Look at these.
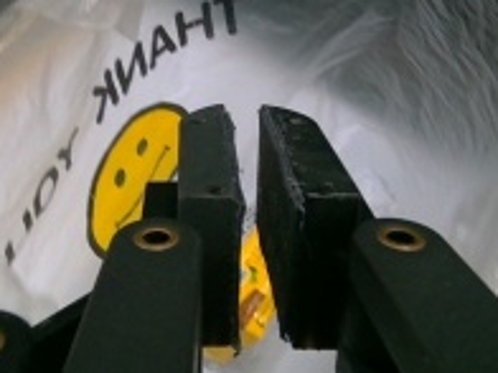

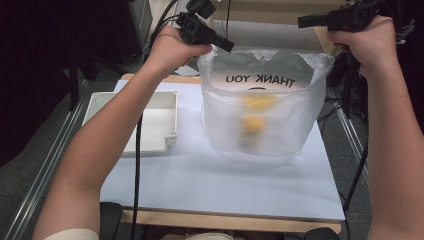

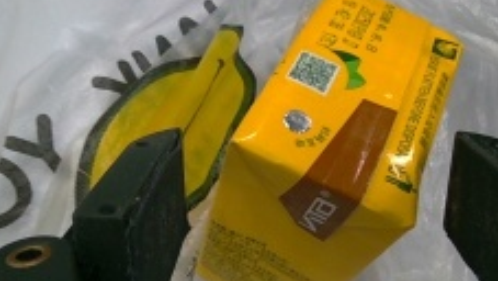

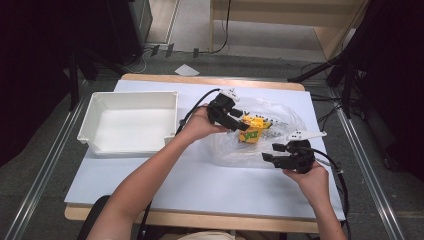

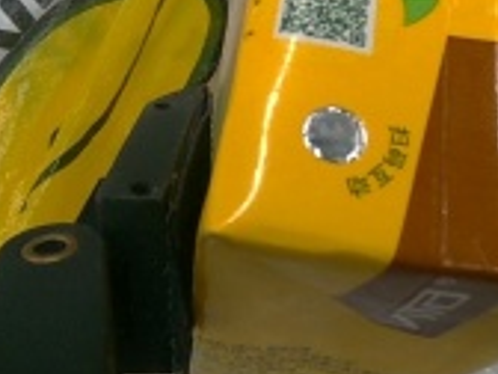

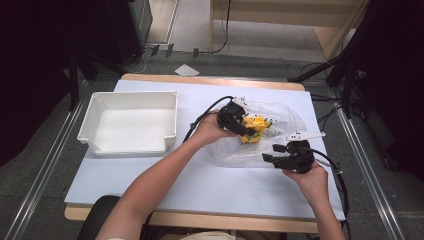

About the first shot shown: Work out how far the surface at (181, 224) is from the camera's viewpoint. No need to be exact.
8 cm.
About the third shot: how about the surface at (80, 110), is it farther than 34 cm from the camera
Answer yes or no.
No.
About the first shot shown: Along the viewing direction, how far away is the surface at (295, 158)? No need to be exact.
The depth is 9 cm.
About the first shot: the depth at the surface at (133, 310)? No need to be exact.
About 6 cm.
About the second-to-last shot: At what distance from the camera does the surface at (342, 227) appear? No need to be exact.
About 6 cm from the camera.
